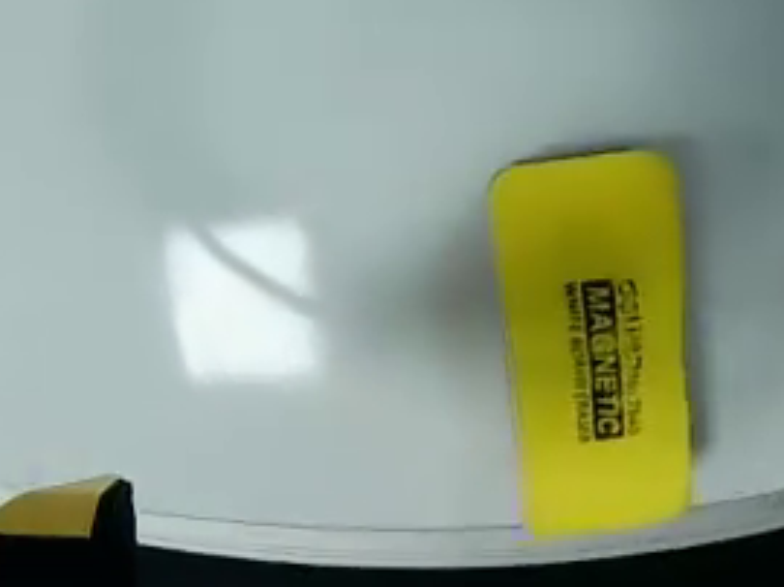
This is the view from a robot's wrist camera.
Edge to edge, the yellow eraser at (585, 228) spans 0.048 m.
